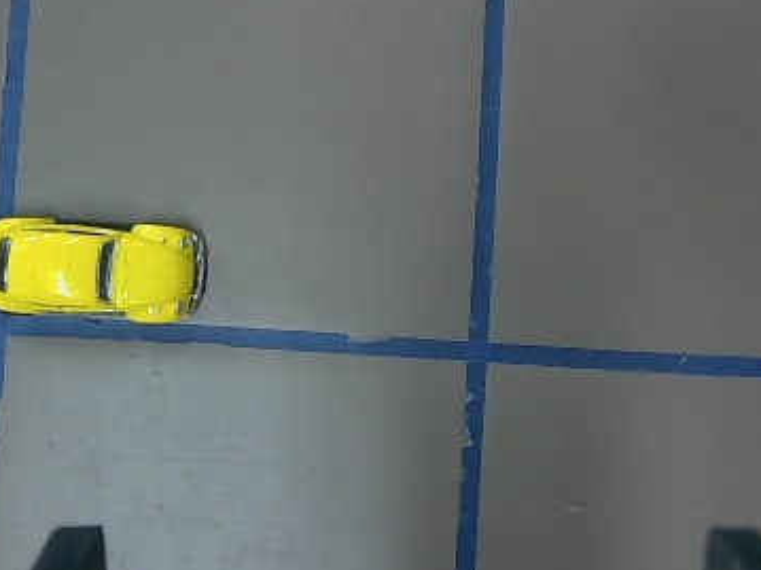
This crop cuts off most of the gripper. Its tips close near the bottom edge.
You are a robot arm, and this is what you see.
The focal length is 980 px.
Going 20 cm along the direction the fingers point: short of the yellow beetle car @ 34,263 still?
yes
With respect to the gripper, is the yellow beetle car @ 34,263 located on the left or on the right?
left
